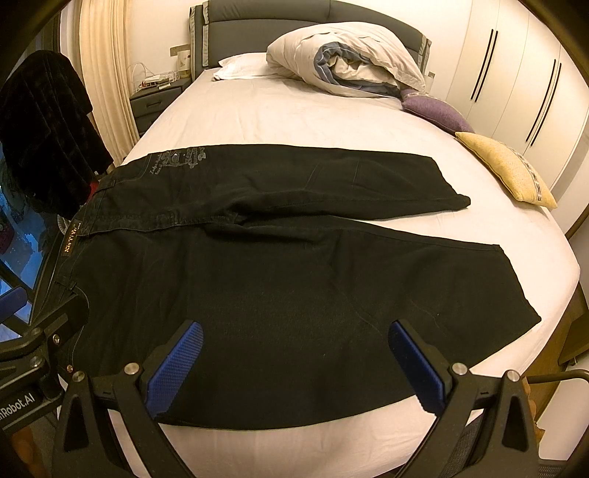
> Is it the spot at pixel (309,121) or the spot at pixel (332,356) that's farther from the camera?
spot at pixel (309,121)
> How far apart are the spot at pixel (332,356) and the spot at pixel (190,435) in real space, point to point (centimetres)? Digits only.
14.2
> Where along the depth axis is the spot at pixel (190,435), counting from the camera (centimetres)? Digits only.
12.3
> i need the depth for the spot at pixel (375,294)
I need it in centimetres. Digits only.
22.2
